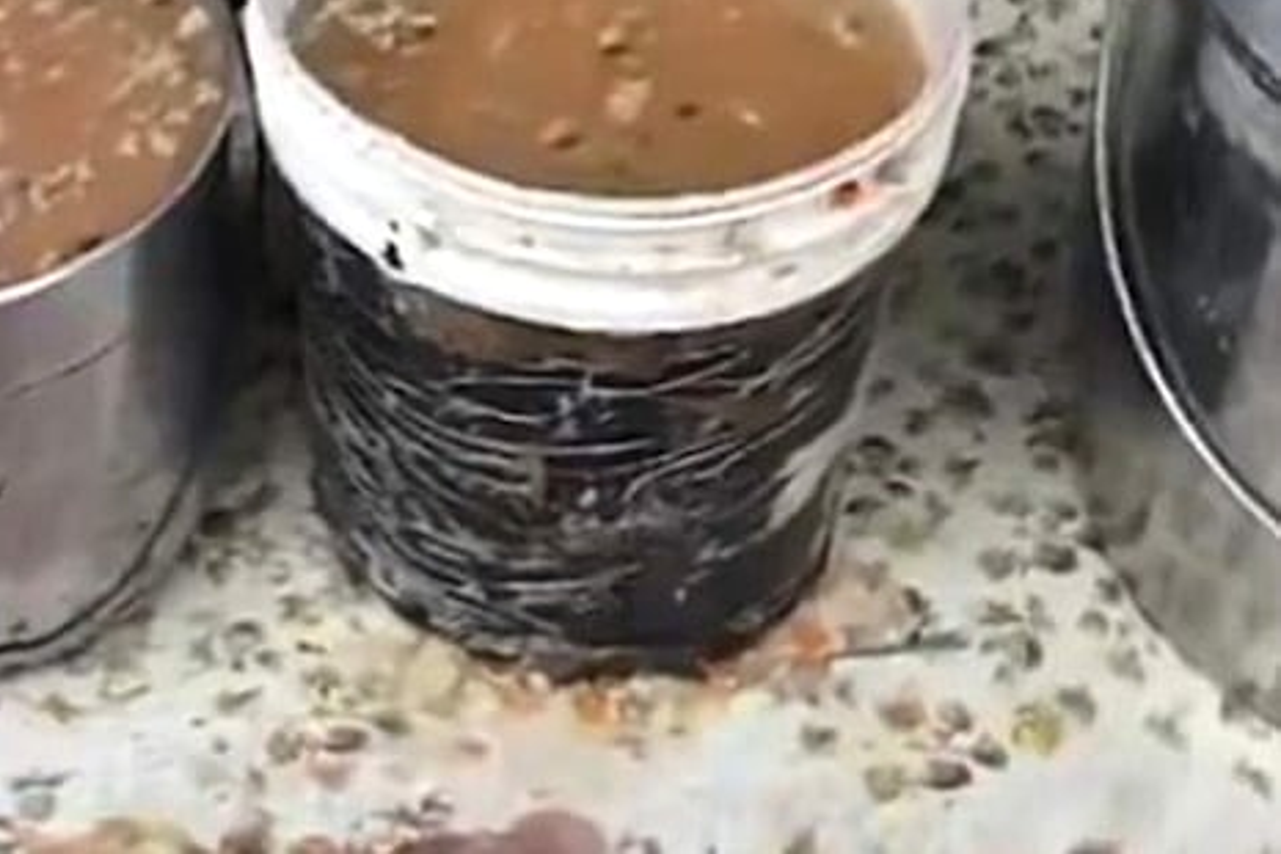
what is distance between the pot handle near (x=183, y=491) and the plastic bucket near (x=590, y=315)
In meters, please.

roughly 0.26 m

